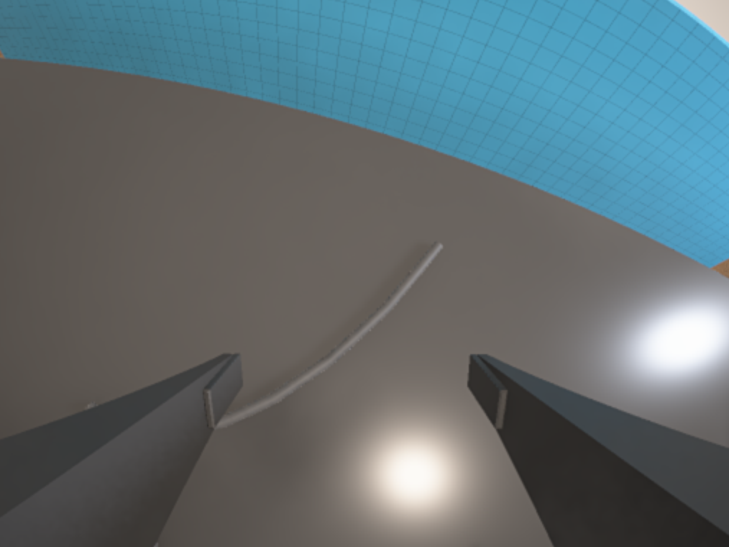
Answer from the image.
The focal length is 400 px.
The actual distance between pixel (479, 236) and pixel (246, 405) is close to 19.2 cm.
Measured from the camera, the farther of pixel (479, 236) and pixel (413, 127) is pixel (413, 127).
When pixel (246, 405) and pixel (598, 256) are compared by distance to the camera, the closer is pixel (246, 405).
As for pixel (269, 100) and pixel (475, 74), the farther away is pixel (269, 100).
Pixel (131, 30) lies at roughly 44.8 cm from the camera.
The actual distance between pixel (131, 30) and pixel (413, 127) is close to 46.1 cm.
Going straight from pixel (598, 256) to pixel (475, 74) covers 26.5 cm.
